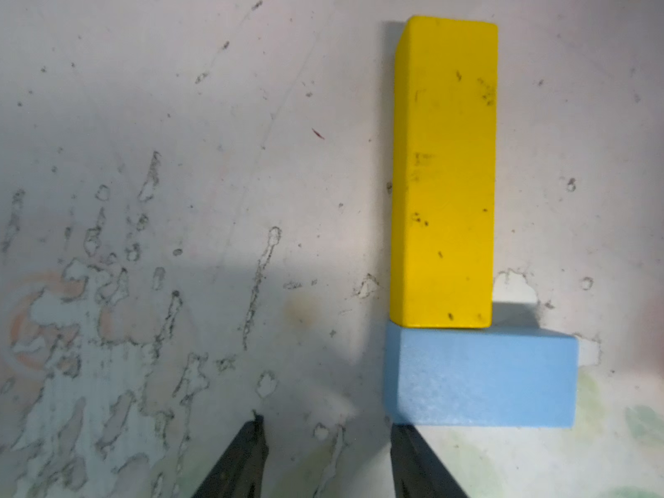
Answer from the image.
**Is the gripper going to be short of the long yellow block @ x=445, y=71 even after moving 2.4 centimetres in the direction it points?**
yes

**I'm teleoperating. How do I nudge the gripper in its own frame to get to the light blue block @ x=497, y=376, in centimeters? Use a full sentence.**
From the current fingertip position, the light blue block @ x=497, y=376 is reached by moving 5.3 centimetres right, 1.8 centimetres up and 0.0 centimetres forward.

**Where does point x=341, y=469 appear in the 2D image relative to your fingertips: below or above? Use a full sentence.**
Point x=341, y=469 appears below the fingertips in the 2D image.

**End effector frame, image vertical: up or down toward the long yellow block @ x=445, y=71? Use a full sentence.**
In the wrist camera frame, the gripper points at the long yellow block @ x=445, y=71 by going up.

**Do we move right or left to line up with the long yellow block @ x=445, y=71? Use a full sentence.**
The long yellow block @ x=445, y=71 is positioned to the gripper's right.

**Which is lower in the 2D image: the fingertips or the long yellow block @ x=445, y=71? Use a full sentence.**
In the 2D image, the fingertips appear lower than the long yellow block @ x=445, y=71.

